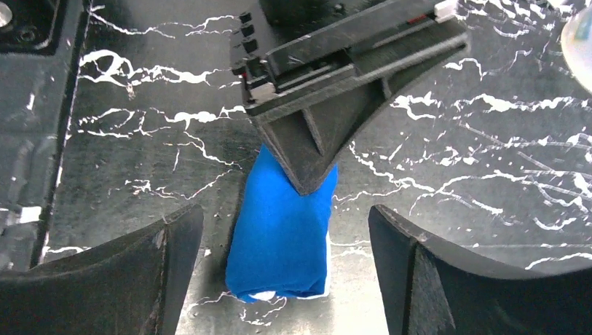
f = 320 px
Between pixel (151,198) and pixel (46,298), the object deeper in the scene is pixel (151,198).
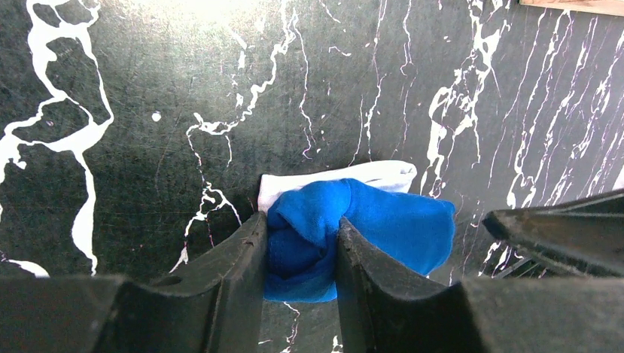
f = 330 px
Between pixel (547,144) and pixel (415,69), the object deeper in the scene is pixel (547,144).
